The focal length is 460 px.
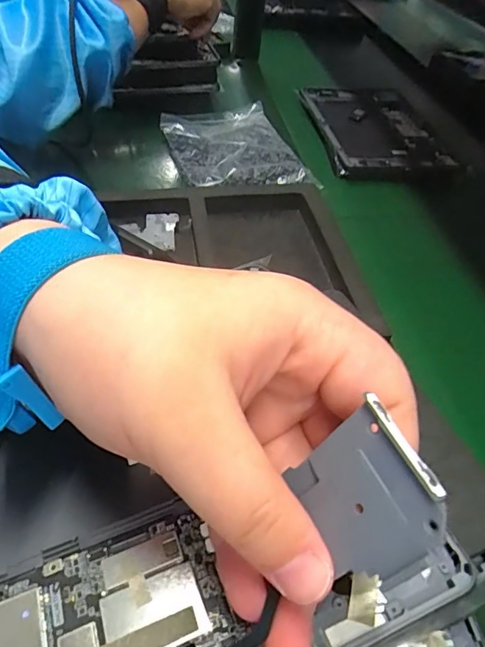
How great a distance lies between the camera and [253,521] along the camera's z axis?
10.2 cm

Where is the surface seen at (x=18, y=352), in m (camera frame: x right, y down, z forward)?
(-0.061, 0.008, 0.125)

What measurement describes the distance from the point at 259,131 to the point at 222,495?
0.567 m

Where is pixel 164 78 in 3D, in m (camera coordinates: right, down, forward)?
(-0.108, -0.341, 0.639)

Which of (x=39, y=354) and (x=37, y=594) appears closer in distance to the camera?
(x=39, y=354)

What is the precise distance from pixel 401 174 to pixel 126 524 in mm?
529

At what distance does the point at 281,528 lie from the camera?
10.4 centimetres

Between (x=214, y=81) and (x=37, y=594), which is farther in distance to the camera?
(x=214, y=81)

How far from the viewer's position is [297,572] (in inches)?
4.15

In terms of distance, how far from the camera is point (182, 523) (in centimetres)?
15.8

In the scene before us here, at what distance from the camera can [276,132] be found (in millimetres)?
593

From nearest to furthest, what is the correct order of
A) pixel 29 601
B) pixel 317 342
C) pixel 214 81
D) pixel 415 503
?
pixel 415 503 → pixel 317 342 → pixel 29 601 → pixel 214 81

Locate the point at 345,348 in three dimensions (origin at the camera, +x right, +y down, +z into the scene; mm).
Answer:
(26, 6, 116)

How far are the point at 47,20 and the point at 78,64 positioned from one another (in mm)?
41

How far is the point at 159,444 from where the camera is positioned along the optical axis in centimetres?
10.2

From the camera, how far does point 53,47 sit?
425 mm

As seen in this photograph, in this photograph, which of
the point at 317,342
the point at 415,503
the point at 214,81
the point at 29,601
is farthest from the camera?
the point at 214,81

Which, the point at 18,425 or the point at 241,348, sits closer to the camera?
the point at 241,348

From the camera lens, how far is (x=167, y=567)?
0.147 m

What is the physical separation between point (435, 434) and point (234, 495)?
0.492ft

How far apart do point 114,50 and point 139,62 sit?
17.6 cm

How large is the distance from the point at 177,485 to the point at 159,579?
5.8cm

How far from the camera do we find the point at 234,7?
1148 mm
